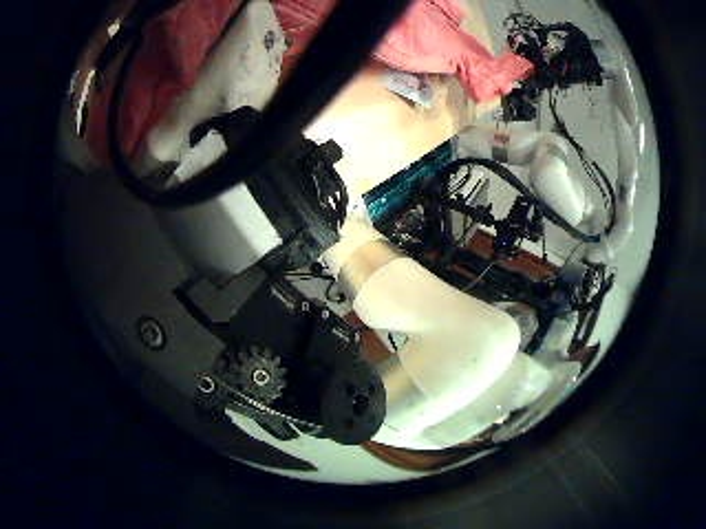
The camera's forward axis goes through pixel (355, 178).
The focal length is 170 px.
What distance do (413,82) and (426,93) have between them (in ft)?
0.12

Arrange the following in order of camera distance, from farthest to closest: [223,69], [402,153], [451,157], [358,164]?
[451,157] → [402,153] → [358,164] → [223,69]

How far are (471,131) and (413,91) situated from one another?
25.9 centimetres

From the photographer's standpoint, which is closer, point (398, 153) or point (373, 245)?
point (373, 245)

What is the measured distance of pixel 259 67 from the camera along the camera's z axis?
150 mm

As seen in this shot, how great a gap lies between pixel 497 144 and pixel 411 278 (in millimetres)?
412

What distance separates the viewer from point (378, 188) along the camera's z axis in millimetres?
342

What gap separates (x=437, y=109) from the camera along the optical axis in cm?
31.8

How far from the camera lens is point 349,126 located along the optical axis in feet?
0.75

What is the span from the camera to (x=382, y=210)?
1.214ft

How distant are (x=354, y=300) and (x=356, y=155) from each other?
0.19 metres

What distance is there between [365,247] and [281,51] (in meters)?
0.26

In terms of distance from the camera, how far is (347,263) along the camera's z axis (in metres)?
0.19

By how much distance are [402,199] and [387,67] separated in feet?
0.95

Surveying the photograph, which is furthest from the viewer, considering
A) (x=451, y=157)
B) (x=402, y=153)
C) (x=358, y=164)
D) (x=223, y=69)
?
(x=451, y=157)

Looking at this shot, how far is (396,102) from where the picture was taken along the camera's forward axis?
259mm

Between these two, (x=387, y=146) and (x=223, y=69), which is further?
(x=387, y=146)

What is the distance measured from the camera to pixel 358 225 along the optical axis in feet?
0.78

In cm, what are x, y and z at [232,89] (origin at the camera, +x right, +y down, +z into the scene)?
(-13.6, -9.9, 14.3)

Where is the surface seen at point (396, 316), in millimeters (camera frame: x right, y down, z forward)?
(36, 123, 119)

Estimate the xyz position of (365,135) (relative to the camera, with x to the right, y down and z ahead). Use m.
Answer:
(0.014, -0.065, 0.246)

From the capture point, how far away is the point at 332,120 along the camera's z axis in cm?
21.4

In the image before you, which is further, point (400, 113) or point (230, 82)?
point (400, 113)
